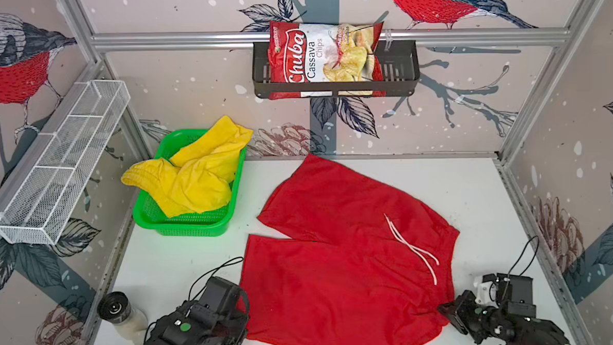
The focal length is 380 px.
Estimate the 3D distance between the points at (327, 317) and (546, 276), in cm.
58.5
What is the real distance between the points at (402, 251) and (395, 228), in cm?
7.0
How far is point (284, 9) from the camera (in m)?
0.927
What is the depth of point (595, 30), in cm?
88.6
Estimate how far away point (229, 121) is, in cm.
115.9
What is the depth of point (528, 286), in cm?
69.7
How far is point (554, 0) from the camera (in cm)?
89.9
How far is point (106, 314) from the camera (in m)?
0.789
